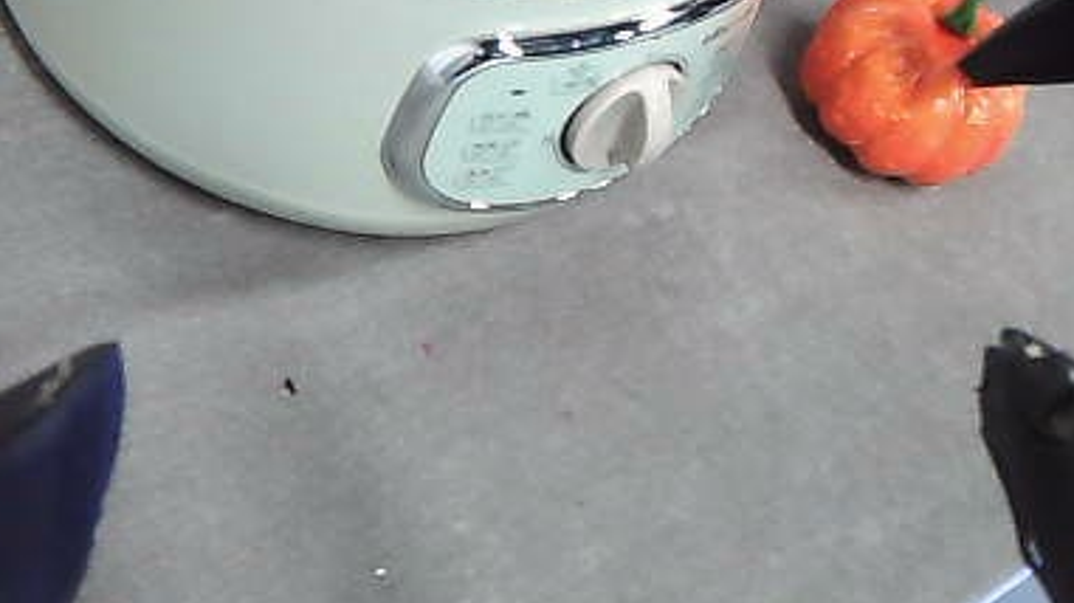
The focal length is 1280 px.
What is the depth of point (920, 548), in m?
0.40
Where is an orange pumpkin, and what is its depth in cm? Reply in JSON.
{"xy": [886, 83], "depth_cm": 46.7}
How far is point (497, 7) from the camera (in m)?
0.31
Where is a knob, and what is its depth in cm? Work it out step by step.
Position in the image: (624, 125)
Edge pixels: (565, 154), (676, 98)
Apparent span = √((676 − 565)² + (154 − 98)²) = 124 px
True span ≈ 3.4 cm
Distance = focal length × true span ÷ apparent span = 1280 × 3.4 ÷ 124 = 35.1 cm
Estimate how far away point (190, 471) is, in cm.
34.7
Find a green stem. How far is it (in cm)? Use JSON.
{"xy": [962, 18], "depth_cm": 47.8}
